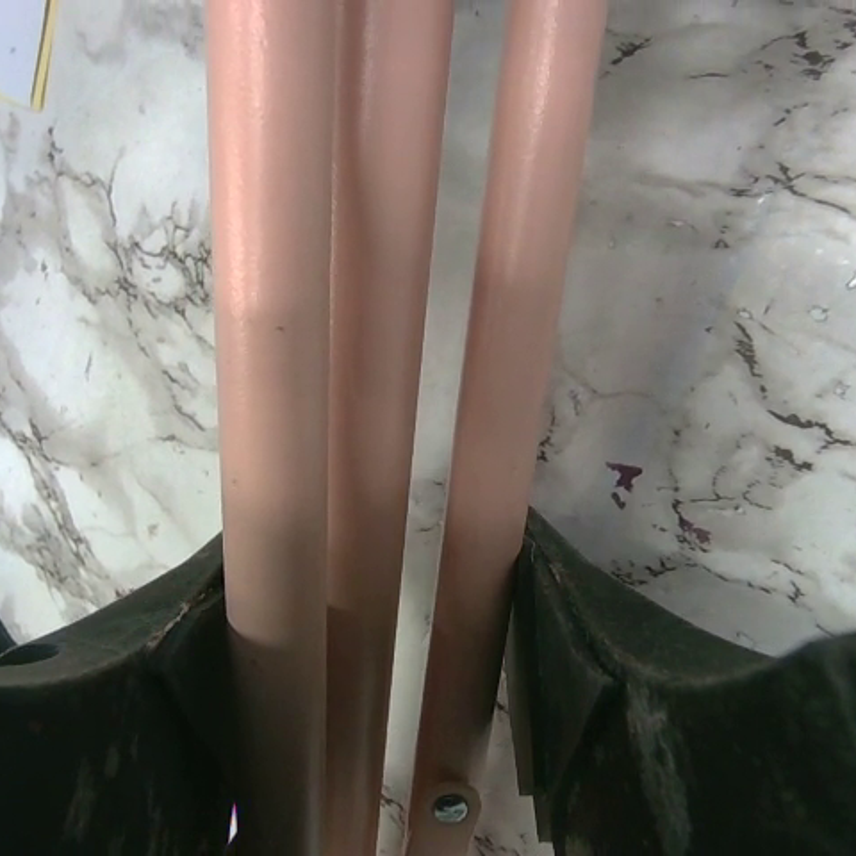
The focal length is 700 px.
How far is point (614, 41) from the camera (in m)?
0.139
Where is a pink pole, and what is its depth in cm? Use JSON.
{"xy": [551, 57], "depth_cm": 8.5}
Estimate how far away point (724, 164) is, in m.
0.128
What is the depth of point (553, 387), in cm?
15.0
